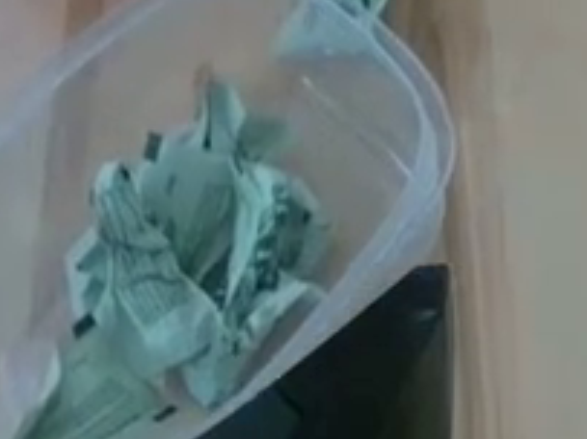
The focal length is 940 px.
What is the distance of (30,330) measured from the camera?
0.274 metres

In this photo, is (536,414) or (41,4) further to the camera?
(41,4)

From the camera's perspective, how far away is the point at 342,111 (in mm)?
260

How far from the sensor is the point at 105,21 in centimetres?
29.9

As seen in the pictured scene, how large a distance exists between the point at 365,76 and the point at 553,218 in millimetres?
68

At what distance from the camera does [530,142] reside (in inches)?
9.34

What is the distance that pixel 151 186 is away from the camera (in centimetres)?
24.7

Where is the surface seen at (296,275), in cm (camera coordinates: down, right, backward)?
(1.4, 0.2, -23.8)

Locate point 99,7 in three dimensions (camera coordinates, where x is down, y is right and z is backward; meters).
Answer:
(-0.066, -0.058, -0.302)

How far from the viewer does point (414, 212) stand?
241mm

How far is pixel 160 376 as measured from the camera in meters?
0.242

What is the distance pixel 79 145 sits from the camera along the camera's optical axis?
28.8cm

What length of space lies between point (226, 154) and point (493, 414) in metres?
0.093

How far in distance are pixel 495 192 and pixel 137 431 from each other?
108 mm

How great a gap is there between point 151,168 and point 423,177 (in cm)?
6.8

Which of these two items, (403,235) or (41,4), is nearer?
(403,235)

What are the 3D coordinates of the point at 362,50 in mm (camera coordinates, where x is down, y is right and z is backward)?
(-46, 19, -257)

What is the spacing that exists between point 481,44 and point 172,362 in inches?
4.49

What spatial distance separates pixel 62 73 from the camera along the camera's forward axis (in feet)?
0.978

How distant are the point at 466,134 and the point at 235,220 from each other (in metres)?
0.064
